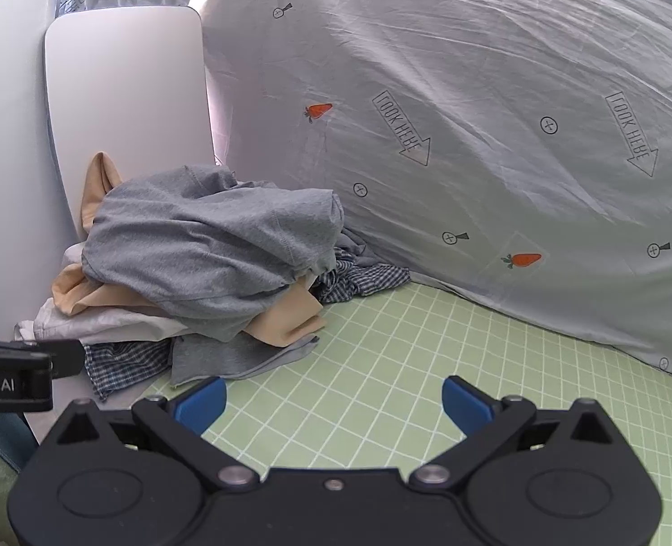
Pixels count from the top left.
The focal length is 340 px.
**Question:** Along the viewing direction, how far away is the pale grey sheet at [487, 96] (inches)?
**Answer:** 17.2 inches, roughly.

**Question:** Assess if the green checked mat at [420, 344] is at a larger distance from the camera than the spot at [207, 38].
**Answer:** Nope

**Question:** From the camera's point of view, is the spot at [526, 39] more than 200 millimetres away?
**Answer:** Yep

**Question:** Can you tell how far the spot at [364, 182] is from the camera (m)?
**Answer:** 0.610 metres from the camera.

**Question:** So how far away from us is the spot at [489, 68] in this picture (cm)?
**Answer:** 41.4 centimetres or so.

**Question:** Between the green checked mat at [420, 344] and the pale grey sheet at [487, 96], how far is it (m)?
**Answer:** Estimated: 0.409 metres.

